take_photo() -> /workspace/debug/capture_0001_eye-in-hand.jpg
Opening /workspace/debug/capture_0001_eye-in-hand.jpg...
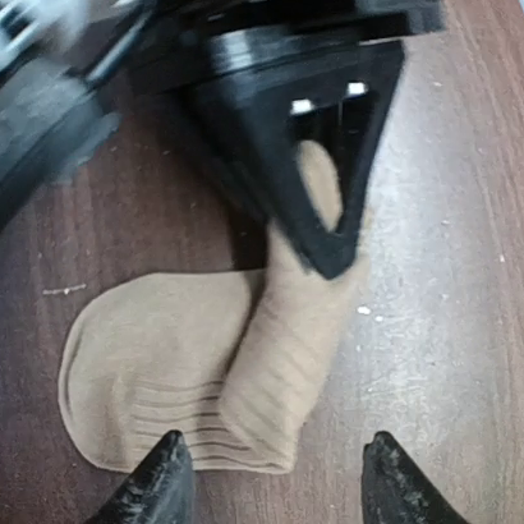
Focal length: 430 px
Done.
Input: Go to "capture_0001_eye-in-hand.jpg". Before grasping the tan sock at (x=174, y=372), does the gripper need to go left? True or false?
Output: True.
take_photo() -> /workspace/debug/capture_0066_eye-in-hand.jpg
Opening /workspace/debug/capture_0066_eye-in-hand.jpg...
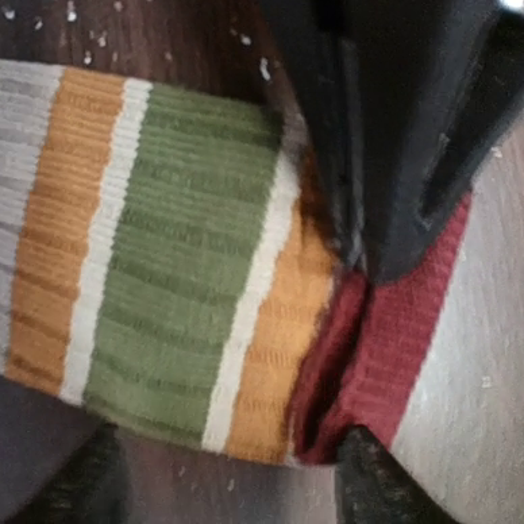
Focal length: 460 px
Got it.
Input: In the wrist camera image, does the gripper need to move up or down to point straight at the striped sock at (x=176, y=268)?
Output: Go up.
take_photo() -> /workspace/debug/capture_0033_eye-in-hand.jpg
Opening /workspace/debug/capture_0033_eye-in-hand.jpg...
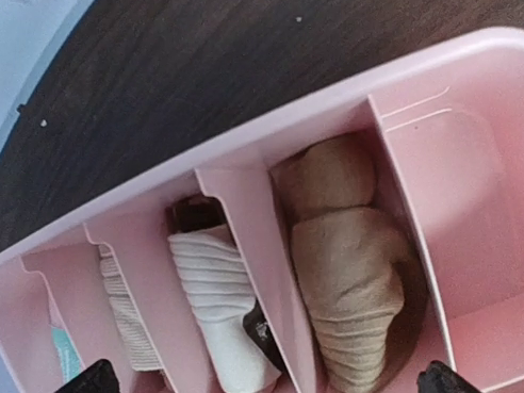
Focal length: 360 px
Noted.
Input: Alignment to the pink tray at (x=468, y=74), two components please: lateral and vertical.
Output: 6.0 cm right and 8.4 cm up.
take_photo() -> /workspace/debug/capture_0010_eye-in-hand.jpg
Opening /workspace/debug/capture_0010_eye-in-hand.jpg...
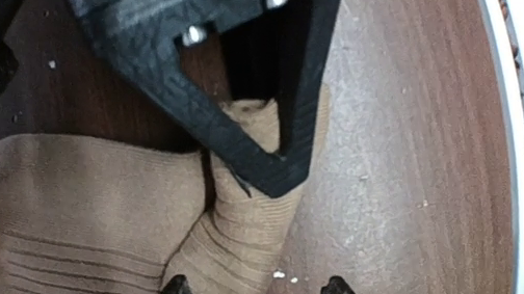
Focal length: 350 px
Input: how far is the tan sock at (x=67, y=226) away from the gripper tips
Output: Estimated at 7.8 cm.
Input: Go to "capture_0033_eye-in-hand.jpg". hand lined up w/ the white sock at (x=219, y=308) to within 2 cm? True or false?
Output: False.
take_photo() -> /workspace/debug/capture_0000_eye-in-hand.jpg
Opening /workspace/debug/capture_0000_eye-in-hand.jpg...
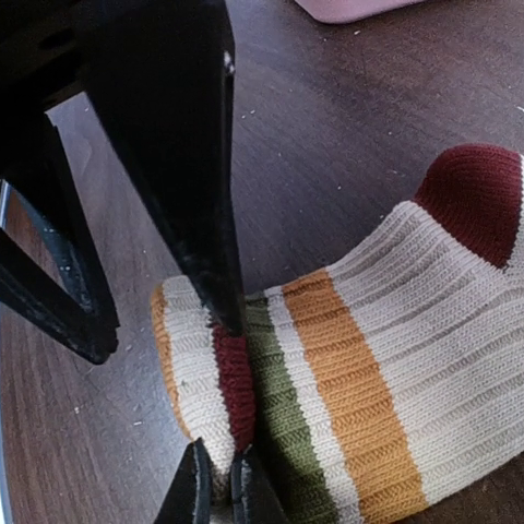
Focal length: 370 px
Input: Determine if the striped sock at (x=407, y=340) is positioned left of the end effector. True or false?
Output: False.
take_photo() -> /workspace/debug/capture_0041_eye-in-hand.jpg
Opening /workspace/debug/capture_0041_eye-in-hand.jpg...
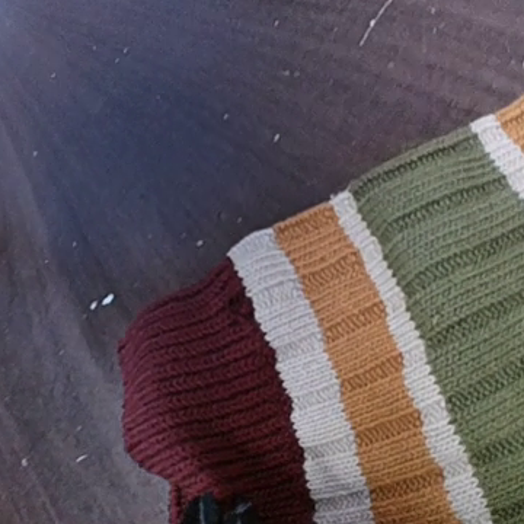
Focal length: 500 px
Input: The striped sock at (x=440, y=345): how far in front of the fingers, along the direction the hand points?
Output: Approx. 1.0 cm.
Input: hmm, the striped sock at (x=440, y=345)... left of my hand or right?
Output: Right, judging by the image.
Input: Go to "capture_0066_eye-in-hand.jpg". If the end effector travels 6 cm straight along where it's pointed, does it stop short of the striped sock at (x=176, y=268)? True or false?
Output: False.
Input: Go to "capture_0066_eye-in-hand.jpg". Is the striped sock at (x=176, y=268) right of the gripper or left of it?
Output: Left!
